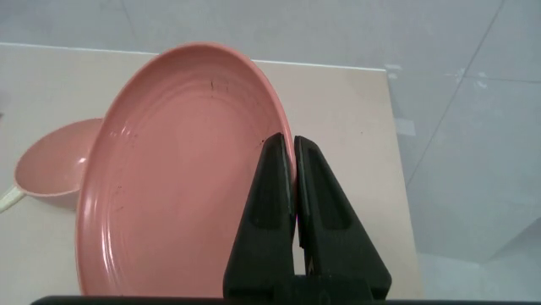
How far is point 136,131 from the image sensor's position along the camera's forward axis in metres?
0.200

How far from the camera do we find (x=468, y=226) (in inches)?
38.43

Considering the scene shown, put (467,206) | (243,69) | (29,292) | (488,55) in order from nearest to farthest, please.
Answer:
(243,69) < (29,292) < (488,55) < (467,206)

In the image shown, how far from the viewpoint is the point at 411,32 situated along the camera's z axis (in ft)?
1.899

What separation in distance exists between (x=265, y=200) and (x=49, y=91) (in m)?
0.772

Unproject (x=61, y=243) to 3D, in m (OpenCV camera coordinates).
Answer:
(-0.275, 0.124, 0.362)

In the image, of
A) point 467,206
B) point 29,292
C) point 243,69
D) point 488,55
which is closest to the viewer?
point 243,69

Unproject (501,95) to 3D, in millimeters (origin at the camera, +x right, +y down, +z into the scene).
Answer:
(544, -128, 635)

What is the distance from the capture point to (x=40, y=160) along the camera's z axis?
15.25 inches

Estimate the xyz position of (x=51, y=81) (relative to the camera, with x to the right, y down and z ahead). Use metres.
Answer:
(-0.540, -0.170, 0.677)

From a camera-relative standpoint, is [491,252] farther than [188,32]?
Yes

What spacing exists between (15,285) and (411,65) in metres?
0.780

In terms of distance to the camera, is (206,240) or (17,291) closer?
(206,240)

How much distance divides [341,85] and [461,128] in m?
0.362

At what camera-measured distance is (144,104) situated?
0.195m

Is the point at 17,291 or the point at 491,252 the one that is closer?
the point at 17,291

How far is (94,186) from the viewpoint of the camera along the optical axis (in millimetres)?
198

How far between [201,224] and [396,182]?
377mm

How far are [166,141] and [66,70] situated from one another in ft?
2.331

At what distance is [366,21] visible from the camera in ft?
1.899

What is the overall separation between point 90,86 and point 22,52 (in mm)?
324

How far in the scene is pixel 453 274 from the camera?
1.101 m

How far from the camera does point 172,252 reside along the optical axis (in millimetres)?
166
